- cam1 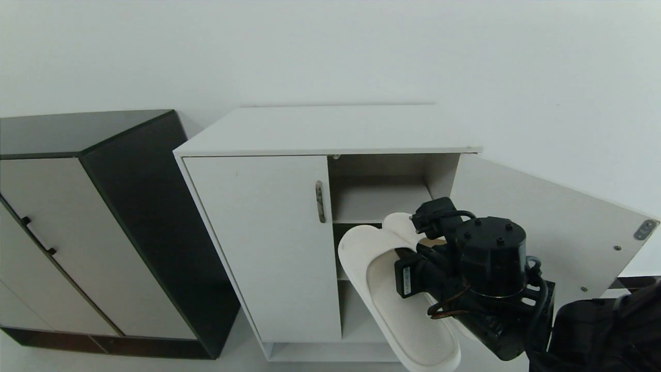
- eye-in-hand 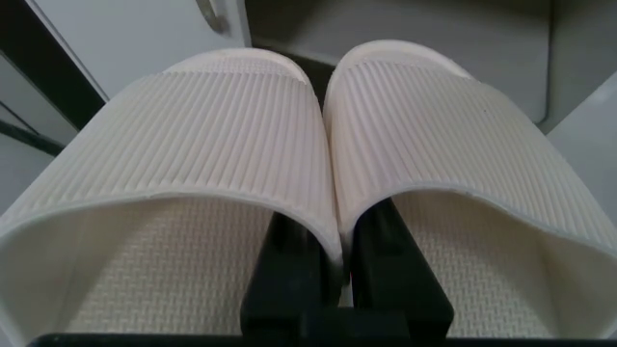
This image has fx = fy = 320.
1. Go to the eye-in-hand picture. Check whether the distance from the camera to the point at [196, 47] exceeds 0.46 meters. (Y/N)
N
